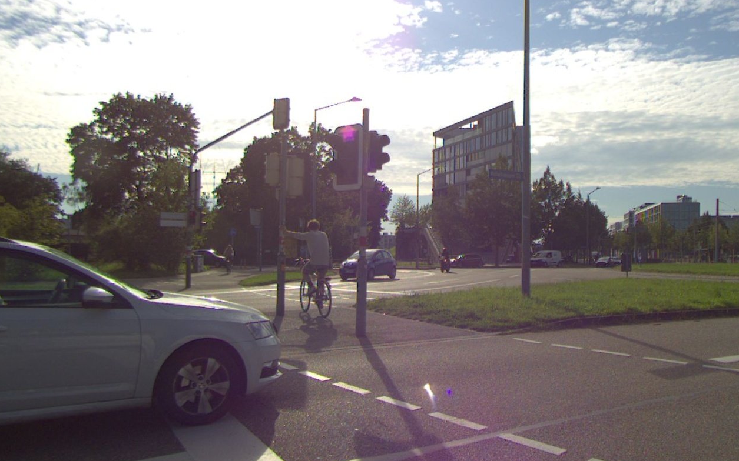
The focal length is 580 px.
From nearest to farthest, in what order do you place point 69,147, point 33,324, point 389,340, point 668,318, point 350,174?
point 33,324, point 389,340, point 350,174, point 668,318, point 69,147

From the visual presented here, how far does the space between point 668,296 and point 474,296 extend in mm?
4190

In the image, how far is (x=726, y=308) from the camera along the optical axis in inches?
477

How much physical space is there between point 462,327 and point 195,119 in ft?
232

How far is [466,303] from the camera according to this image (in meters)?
11.4

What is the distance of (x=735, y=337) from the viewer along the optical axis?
848cm

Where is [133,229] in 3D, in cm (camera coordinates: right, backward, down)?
(-1272, -3207, -2)

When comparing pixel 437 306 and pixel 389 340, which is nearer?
pixel 389 340

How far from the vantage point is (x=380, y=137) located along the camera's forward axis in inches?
356

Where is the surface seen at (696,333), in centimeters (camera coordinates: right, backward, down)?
(515, -884, 156)

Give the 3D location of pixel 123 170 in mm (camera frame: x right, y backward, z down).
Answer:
(-27880, -67568, -6492)

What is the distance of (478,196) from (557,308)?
6129 centimetres

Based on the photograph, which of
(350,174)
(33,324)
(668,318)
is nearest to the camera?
(33,324)

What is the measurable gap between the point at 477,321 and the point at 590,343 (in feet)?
7.53

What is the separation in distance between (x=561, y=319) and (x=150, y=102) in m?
69.9

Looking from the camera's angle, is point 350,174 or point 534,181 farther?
point 534,181

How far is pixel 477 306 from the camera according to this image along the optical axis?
1143cm

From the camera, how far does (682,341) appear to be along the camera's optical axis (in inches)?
325

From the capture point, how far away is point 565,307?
35.1ft

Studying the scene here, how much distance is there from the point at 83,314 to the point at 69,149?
73.0 meters

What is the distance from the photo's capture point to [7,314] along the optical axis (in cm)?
403

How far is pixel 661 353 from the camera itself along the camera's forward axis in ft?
24.3

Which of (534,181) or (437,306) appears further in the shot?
(534,181)
